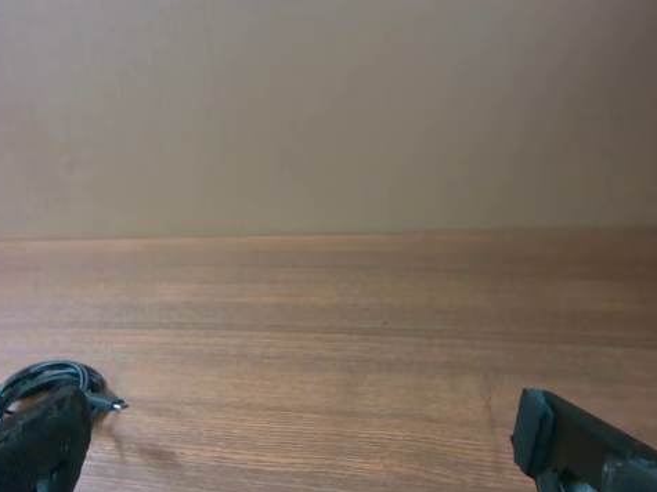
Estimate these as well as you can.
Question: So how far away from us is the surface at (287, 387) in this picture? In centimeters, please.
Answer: 36.4

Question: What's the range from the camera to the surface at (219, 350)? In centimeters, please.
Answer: 41.5

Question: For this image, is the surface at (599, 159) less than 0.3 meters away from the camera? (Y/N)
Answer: N

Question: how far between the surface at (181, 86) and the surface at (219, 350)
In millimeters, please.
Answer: 351

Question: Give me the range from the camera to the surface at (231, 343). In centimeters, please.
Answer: 42.3

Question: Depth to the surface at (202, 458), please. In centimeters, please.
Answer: 30.7

